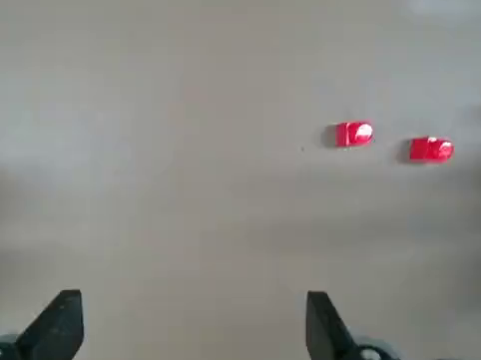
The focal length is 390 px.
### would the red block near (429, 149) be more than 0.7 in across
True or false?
True.

